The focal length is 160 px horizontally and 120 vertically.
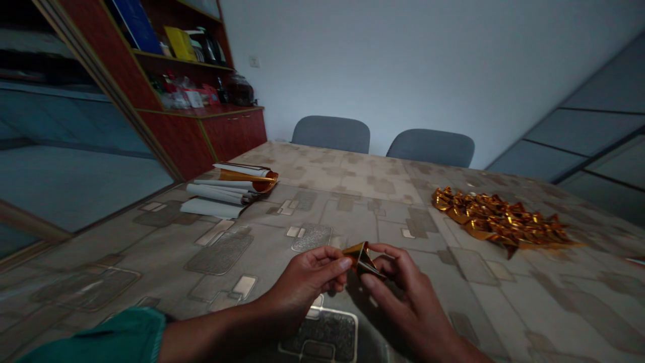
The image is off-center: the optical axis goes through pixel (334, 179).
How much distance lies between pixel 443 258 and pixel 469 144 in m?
0.789

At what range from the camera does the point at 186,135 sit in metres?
1.078

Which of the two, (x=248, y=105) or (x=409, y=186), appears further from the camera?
(x=248, y=105)

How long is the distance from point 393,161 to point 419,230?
44.9cm

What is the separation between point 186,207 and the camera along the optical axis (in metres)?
0.333

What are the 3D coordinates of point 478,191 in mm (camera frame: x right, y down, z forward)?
(507, 56, 558)

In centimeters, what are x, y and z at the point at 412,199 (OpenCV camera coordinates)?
(22.9, 7.8, 46.9)

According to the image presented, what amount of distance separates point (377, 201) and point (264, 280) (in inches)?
12.77

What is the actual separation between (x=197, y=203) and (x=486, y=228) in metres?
0.647

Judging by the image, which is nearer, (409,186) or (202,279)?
(202,279)

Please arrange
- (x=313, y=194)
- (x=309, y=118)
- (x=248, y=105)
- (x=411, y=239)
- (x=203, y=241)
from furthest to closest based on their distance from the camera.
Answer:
1. (x=248, y=105)
2. (x=309, y=118)
3. (x=313, y=194)
4. (x=411, y=239)
5. (x=203, y=241)

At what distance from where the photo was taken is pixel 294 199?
404 mm

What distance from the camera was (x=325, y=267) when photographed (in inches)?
7.91

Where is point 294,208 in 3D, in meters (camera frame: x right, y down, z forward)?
(-0.094, 0.092, 0.375)

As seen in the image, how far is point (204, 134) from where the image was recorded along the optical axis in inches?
41.37

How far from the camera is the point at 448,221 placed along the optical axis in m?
0.399

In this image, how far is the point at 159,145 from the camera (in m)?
1.173

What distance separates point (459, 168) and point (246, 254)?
2.974 feet

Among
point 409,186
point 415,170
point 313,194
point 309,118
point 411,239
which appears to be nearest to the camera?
point 411,239

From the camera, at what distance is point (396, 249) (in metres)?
0.194

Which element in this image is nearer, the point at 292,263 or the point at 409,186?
the point at 292,263

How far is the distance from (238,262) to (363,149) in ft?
2.539

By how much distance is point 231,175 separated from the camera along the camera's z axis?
0.415 metres
